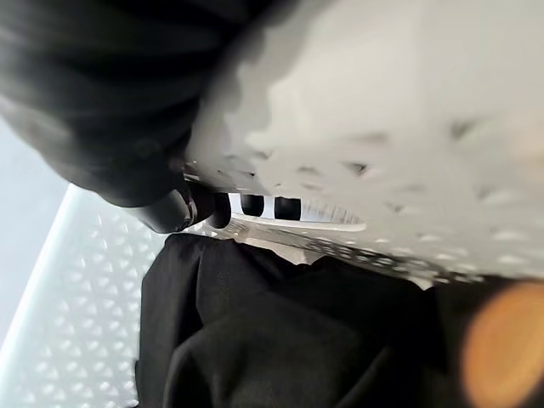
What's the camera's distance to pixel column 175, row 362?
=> 0.098 m
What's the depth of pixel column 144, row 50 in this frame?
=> 0.046 m
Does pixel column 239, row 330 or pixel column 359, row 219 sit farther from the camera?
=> pixel column 239, row 330
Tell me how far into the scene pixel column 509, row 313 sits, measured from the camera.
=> 0.066 m
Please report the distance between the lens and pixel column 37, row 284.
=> 0.155 m
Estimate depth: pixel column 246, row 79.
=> 0.050 m
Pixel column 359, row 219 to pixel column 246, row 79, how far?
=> 0.047 m
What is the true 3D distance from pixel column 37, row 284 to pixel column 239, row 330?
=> 0.135 m
